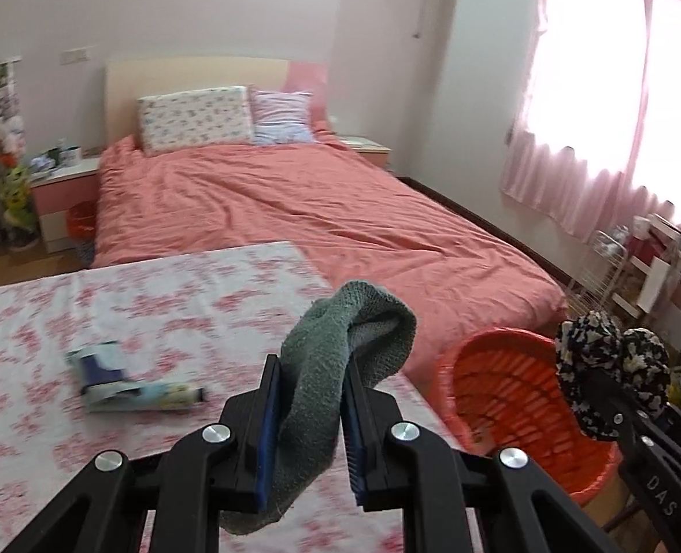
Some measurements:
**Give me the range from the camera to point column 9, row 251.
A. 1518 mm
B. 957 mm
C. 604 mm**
A

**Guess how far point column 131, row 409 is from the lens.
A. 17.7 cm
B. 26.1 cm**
B

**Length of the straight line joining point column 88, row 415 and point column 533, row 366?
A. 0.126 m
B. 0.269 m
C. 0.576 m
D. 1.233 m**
C

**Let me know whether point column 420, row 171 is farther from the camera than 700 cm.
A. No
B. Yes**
A

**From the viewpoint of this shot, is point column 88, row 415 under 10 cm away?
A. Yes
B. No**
B

